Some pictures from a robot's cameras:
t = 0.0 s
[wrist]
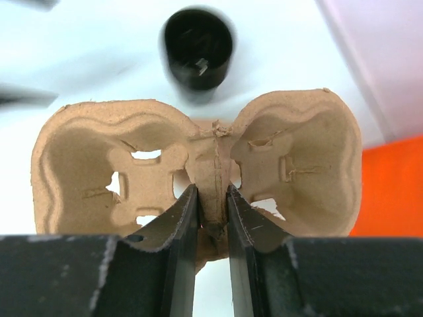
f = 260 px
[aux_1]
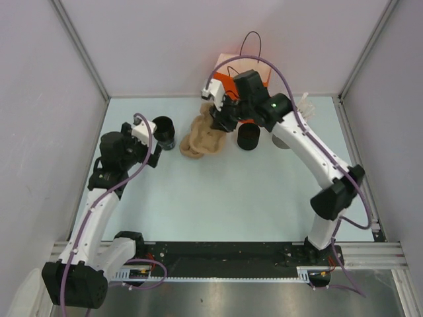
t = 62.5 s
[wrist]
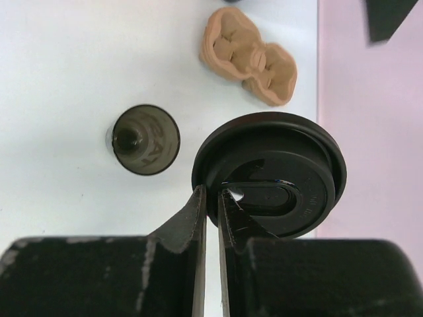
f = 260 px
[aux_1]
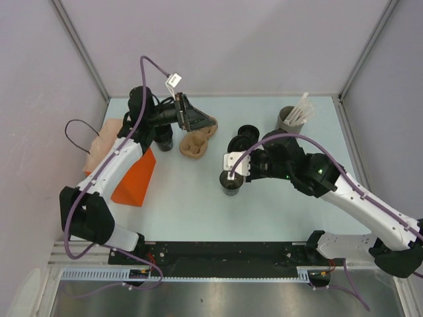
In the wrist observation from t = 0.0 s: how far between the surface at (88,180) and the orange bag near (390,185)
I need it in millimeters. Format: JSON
{"estimate_mm": 333}

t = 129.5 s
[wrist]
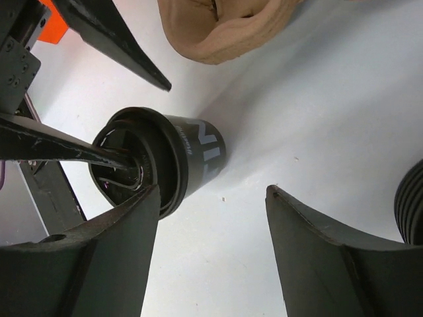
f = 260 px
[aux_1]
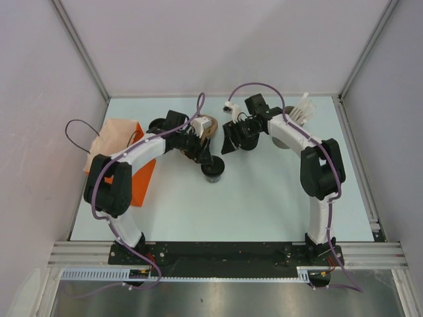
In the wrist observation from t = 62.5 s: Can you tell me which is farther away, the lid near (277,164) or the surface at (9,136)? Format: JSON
{"estimate": "surface at (9,136)"}

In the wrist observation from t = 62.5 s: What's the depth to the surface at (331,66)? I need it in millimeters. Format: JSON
{"estimate_mm": 655}

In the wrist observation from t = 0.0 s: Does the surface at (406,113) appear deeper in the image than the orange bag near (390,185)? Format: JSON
{"estimate": true}

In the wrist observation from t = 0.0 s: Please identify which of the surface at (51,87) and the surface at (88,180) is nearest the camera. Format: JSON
{"estimate": "surface at (88,180)"}

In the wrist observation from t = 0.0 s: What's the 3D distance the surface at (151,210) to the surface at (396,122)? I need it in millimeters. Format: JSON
{"estimate_mm": 491}

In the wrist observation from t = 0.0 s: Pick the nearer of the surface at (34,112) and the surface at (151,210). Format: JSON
{"estimate": "surface at (151,210)"}

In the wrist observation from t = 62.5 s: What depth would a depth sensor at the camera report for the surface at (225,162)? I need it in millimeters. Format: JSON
{"estimate_mm": 134}

